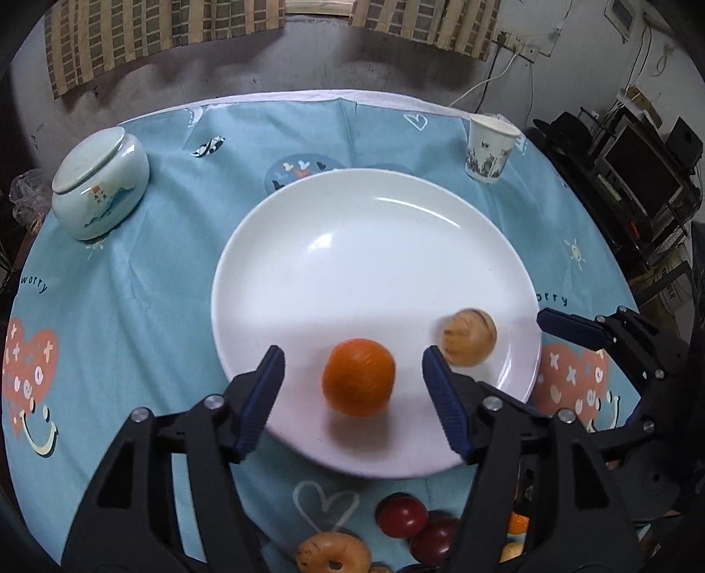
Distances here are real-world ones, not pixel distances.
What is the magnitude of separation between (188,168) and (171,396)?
249mm

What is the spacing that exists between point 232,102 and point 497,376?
1.692ft

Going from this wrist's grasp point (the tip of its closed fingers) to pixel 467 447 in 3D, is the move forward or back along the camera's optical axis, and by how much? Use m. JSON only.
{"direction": "back", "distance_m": 0.069}

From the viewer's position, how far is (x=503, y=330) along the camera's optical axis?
0.20 meters

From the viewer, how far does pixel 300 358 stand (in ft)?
0.57

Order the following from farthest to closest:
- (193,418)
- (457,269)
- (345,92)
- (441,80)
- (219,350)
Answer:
(441,80) → (345,92) → (457,269) → (219,350) → (193,418)

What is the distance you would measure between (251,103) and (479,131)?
346mm

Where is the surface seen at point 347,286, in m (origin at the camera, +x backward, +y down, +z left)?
(-0.210, 0.006, 0.004)

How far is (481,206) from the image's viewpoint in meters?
0.29

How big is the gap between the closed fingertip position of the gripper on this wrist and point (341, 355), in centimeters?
1.7

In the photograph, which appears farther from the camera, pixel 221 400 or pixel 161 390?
pixel 161 390

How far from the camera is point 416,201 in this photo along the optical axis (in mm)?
252

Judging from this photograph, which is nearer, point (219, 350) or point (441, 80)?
point (219, 350)

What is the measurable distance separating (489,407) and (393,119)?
41.7 centimetres

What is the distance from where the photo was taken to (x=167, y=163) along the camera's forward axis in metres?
0.25

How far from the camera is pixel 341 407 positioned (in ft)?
0.46

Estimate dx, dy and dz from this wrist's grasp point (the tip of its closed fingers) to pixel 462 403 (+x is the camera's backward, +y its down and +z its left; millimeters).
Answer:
(55, 5, -36)

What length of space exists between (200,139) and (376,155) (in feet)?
0.79

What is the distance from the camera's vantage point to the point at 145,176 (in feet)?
0.73

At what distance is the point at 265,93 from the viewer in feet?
1.25

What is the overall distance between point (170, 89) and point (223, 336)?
3.201 feet

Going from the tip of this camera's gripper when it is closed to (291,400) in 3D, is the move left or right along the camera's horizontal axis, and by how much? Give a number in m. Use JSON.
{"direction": "left", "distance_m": 0.038}

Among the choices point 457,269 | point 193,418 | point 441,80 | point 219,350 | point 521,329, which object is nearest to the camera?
point 193,418

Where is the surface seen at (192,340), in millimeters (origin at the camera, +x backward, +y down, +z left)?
(-171, 45, 117)

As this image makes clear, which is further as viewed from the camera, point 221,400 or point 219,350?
point 219,350

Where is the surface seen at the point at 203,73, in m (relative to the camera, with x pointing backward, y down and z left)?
(-0.592, -0.675, 0.489)

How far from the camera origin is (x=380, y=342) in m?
0.19
